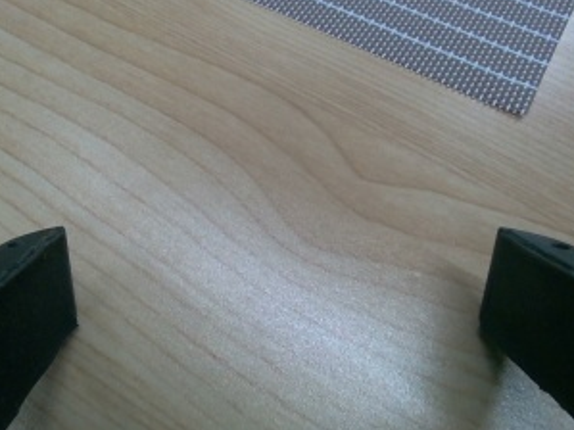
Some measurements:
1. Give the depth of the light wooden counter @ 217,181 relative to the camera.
~11.1cm.
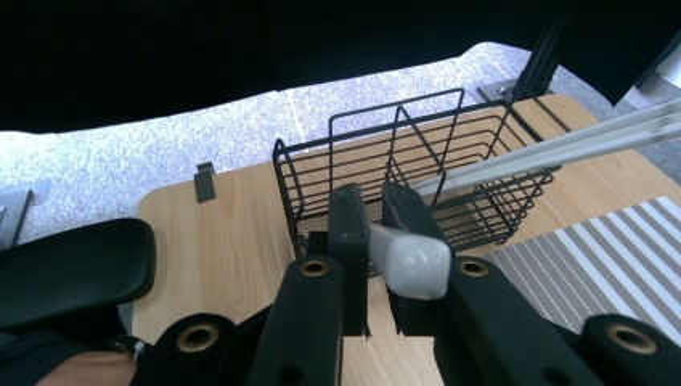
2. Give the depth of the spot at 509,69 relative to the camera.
~162.4cm.
